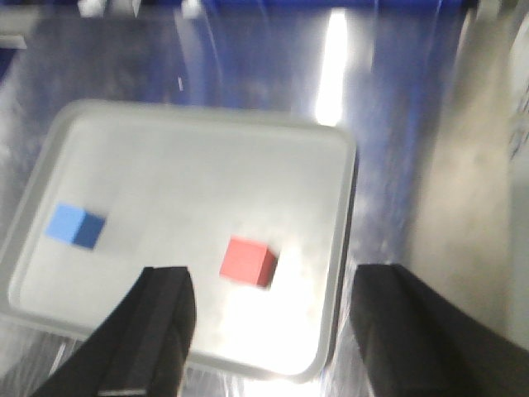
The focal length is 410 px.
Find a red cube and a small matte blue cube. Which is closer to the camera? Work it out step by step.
Red cube: at (249, 262), depth ≈ 34.2 cm
Small matte blue cube: at (72, 225), depth ≈ 39.2 cm
Depths: 34.2 < 39.2
Closer to the camera: red cube
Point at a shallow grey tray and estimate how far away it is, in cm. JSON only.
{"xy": [180, 179], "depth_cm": 42.7}
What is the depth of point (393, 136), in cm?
39.7
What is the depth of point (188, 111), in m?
0.46
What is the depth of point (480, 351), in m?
0.07
